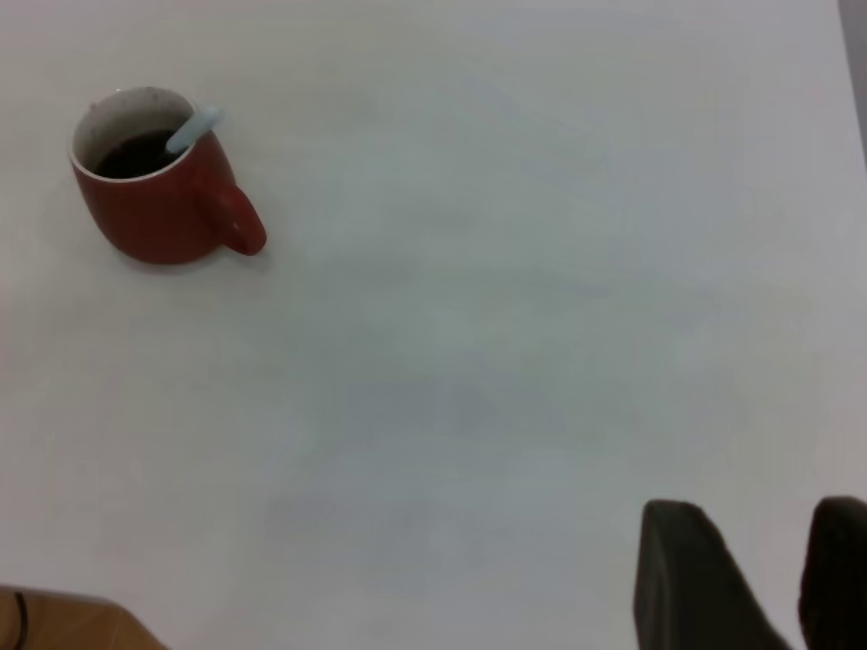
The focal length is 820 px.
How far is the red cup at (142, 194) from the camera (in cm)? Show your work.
Real span ≈ 9.5 cm
Opposite edges: (95, 220), (223, 152)
Span in pixels = sqrt((223 - 95)^2 + (220 - 152)^2) = 145 px
Distance = focal length * real span / span in pixels = 820 * 9.5 / 145 = 53.7 cm
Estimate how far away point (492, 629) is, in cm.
46.6
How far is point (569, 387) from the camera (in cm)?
53.7
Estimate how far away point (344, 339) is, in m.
0.553
